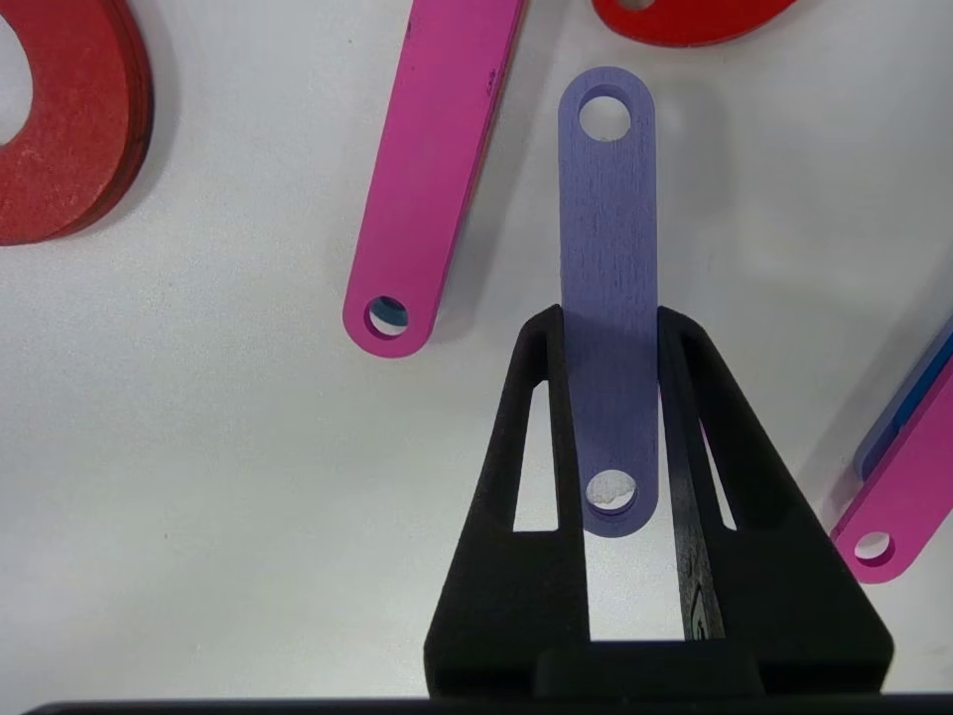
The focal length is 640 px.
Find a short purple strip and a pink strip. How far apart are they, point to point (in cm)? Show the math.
Short purple strip: at (610, 219), depth ≈ 11.7 cm
Pink strip: at (435, 169), depth ≈ 13.2 cm
Difference across the image ≈ 3.8 cm
Depth difference = 13.2 - 11.7 = 1.5 cm
Straight-line distance = √(difference across the image² + depth difference²) = √(3.8² + 1.5²) = 4.1 cm
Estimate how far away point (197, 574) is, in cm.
17.1
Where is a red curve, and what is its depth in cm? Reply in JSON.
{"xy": [63, 149], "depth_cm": 13.5}
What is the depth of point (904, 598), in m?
0.17
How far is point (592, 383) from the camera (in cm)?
12.3
